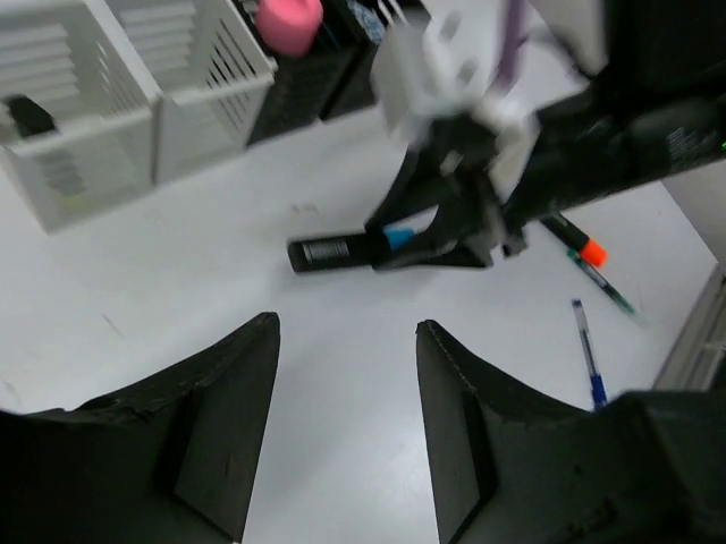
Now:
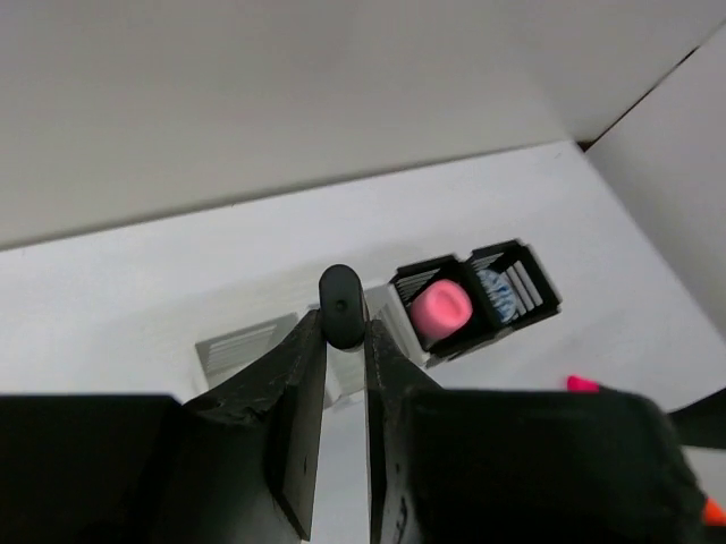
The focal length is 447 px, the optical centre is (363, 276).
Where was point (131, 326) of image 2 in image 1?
out of view
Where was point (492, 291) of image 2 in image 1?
[361, 26]
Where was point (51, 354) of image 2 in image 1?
out of view
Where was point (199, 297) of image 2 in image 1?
out of view
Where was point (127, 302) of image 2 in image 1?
out of view
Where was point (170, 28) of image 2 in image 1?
out of view
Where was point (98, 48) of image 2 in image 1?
out of view
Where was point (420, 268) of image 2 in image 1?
out of view
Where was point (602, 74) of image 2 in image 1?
out of view
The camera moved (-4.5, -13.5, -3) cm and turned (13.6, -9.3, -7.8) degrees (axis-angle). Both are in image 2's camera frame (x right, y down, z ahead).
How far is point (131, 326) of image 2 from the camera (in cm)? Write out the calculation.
Same point in image 1: out of view, so can't triangulate
Depth by eye ≈ 38.7 cm
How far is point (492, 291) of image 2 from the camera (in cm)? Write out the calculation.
Same point in image 1: (361, 26)
Lens distortion: small
With the camera's turn undone = (361, 26) rotated by (-13.6, 9.3, 7.8) degrees = (456, 154)
Disparity in y = 154 - 291 = -137 px
Pixels from centre = 154 - 276 = -122 px
Depth = (focal length * move down - pixels from centre * move ahead) / disparity = (447 * (-13.5) - (-122) * (-3)) / (-137) = (-6034.5 - 366) / (-137) = -6400.5 / (-137) = 46.7 cm
